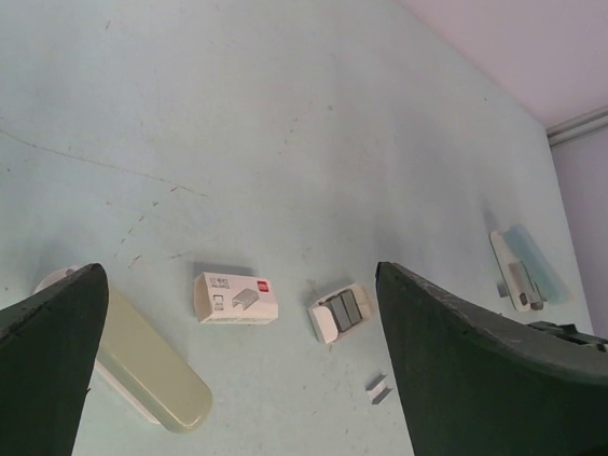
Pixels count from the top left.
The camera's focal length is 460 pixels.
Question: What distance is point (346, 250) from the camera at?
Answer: 0.424 meters.

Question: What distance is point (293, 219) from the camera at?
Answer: 0.388 meters.

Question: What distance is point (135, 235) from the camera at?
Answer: 0.284 meters.

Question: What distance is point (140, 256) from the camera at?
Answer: 0.283 meters.

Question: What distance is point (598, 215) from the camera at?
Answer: 0.860 meters.

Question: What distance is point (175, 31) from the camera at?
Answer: 0.353 meters.

